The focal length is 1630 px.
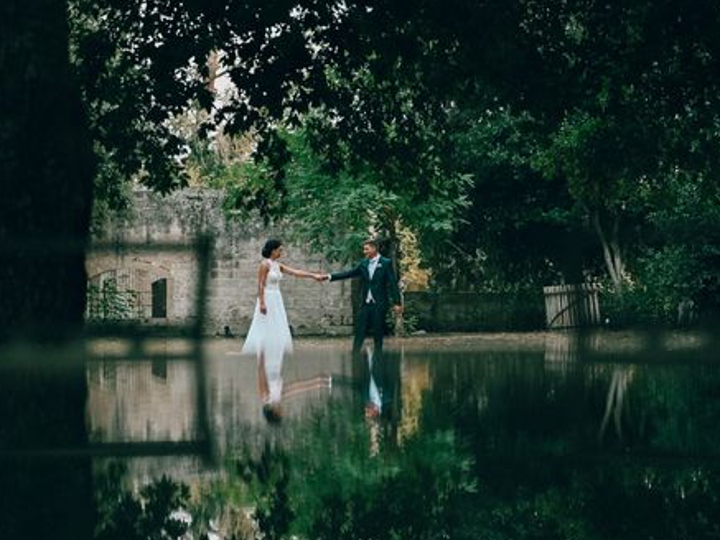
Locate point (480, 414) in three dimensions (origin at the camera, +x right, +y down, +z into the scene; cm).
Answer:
(98, 117, 1333)

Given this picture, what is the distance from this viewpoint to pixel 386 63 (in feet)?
58.1

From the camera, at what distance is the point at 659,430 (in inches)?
449

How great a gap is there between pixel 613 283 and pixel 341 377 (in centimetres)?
2107

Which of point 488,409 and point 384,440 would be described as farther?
point 488,409

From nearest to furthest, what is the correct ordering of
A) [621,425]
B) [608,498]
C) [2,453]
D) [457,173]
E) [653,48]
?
1. [608,498]
2. [2,453]
3. [621,425]
4. [653,48]
5. [457,173]

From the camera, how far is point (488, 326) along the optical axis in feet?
136

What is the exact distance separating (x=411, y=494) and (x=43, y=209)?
3.27 metres

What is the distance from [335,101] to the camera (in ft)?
58.7

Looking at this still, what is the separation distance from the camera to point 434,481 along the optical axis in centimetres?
844

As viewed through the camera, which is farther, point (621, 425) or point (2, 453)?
point (621, 425)

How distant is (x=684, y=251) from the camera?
3523 cm

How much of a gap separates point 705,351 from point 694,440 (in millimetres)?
17492

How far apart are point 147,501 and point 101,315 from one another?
676 centimetres

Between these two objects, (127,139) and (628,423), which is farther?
(127,139)

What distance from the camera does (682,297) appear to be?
34908 mm

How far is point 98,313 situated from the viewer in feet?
46.5

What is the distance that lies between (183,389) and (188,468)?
340 inches

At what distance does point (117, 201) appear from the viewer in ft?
66.8

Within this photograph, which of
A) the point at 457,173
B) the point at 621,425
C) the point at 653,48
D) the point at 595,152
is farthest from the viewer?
the point at 457,173

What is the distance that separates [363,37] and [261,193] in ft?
10.2

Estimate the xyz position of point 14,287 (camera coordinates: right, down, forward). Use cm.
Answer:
(-208, 10, 979)

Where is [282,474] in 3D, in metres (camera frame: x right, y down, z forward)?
(-0.41, 1.10, 8.75)
